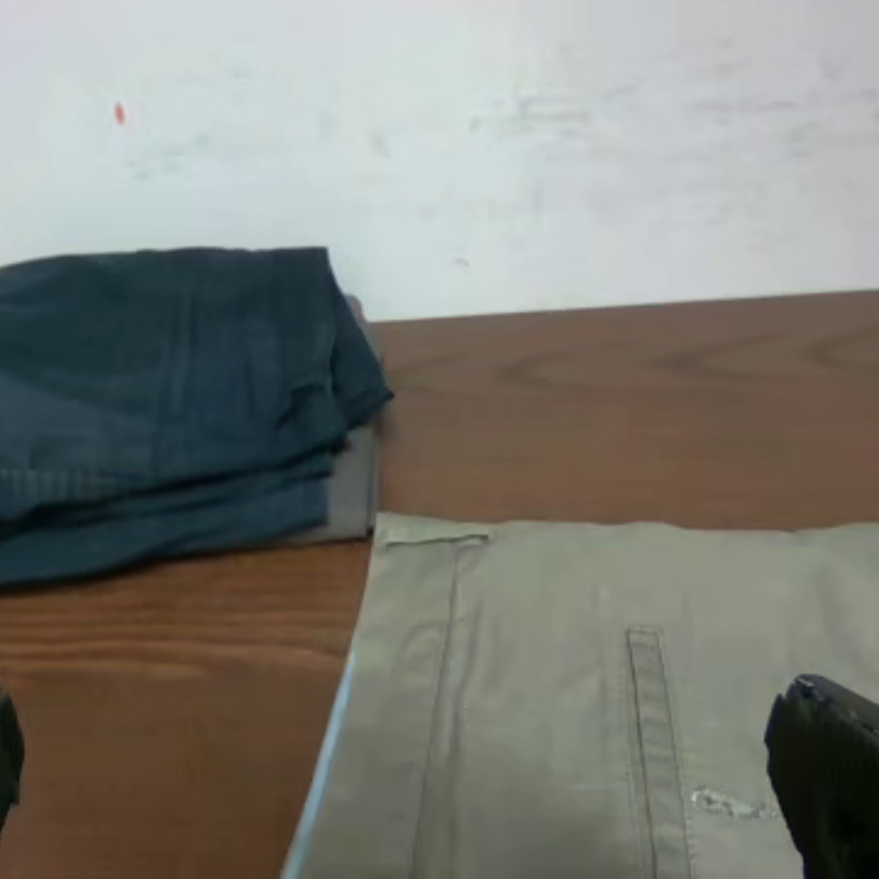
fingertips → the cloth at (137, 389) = 36.7 cm
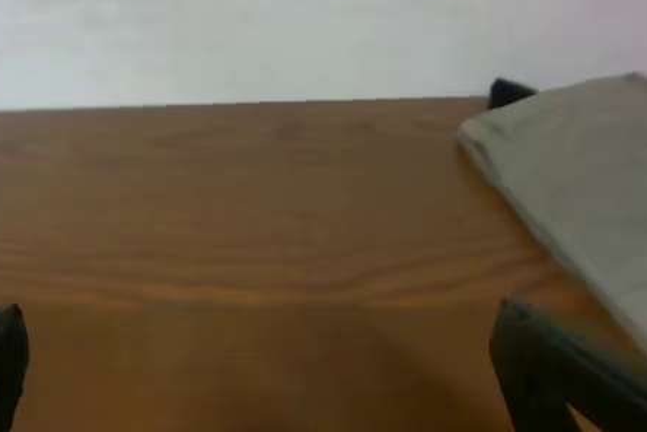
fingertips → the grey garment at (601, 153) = 42.1 cm
